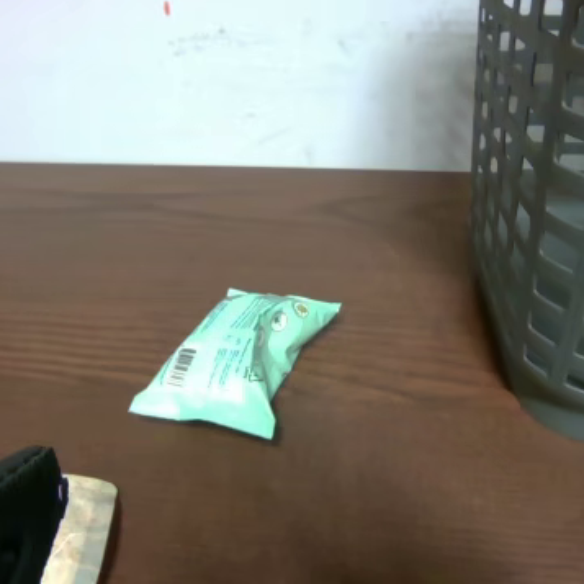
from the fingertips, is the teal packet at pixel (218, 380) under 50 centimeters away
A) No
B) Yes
B)
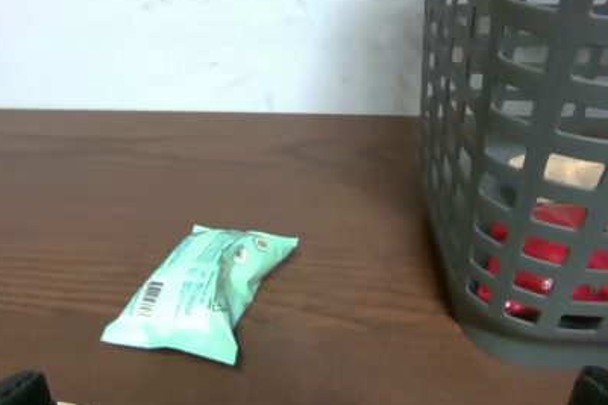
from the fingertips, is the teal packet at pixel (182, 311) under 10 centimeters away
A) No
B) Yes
A)
